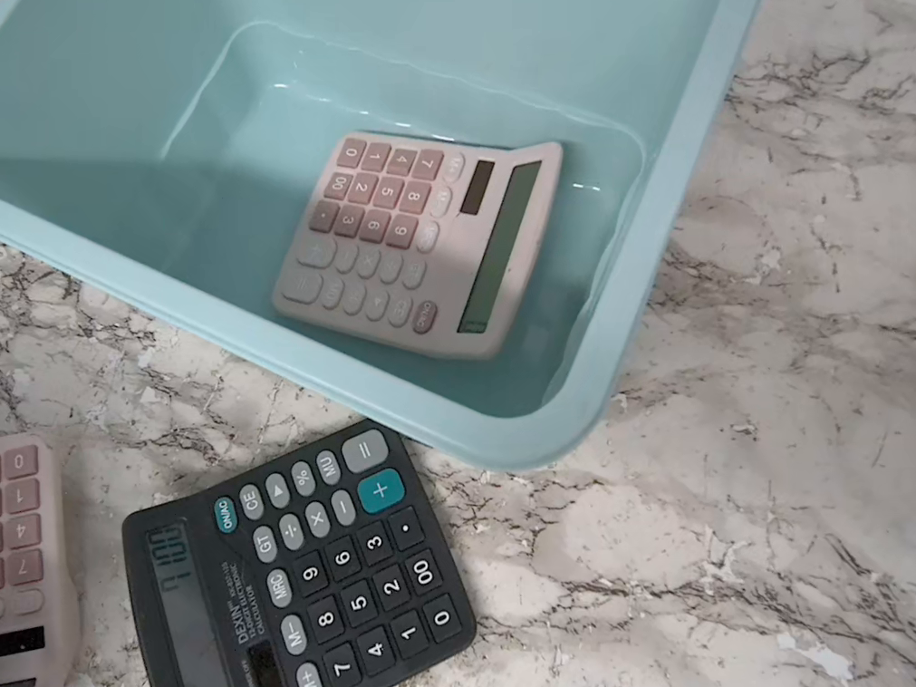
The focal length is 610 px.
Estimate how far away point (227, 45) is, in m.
0.358
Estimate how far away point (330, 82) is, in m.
0.379
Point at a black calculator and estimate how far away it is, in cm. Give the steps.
Pixel: (297, 585)
Edges: (143, 654), (444, 533)
Apparent size = sqrt((444 - 143)^2 + (654 - 533)^2) = 324 px
Actual size: about 14.8 cm
Distance = focal length * actual size / apparent size = 610 * 14.8 / 324 = 27.9 cm
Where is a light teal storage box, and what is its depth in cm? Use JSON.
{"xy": [236, 10], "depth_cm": 35.1}
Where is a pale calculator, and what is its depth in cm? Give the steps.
Pixel: (424, 222)
Edges: (386, 344), (442, 141)
Apparent size = sqrt((442 - 386)^2 + (344 - 141)^2) = 211 px
Actual size: about 11.5 cm
Distance = focal length * actual size / apparent size = 610 * 11.5 / 211 = 33.2 cm
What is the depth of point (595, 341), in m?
0.183
